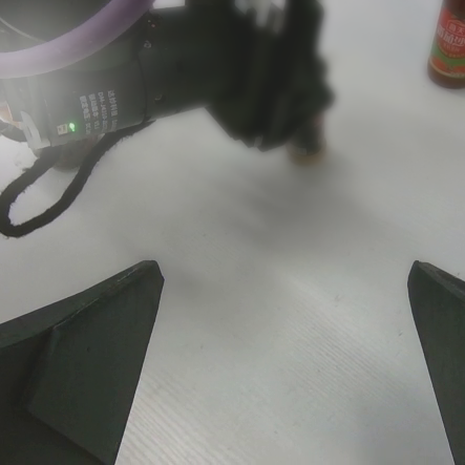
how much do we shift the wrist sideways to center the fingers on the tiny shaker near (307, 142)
Right by 0.8 inches.
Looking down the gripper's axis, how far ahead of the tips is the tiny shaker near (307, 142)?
7.8 inches.
